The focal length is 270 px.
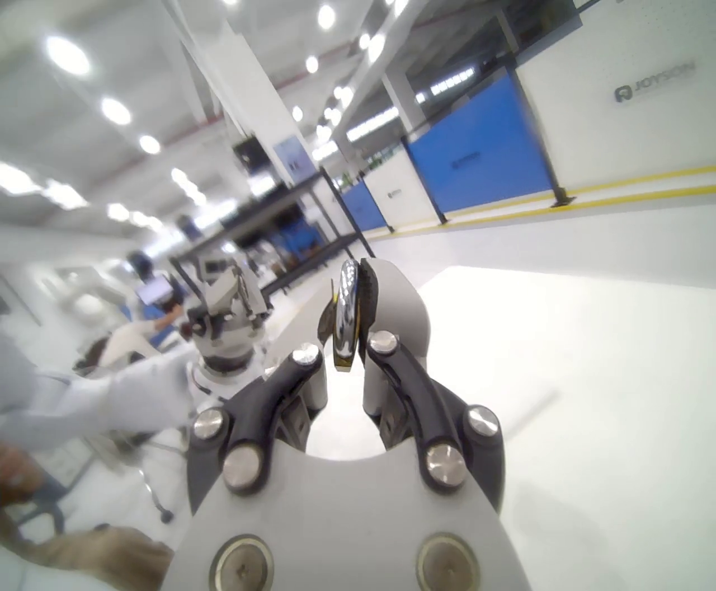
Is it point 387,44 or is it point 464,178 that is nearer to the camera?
point 464,178

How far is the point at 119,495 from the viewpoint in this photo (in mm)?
1885

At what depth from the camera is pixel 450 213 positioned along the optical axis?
10.358ft

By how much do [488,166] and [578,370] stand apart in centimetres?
253.8

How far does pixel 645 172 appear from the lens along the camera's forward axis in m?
1.55

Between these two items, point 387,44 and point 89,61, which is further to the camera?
point 387,44

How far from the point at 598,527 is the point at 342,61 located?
216.32 inches

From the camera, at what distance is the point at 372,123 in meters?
5.53

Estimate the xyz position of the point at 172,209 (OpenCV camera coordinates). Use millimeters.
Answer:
(-3757, -1430, 5296)

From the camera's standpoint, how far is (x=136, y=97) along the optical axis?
2.99m

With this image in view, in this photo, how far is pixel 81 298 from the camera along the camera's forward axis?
13.799ft

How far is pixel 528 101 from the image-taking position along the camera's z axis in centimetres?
183.3

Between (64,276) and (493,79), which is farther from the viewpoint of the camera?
(64,276)

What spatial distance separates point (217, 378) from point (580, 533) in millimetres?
371

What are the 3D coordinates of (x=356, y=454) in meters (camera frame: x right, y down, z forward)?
(-0.003, 0.243, 0.369)

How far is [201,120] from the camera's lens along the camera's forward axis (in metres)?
3.99

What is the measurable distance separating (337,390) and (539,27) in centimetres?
587.1
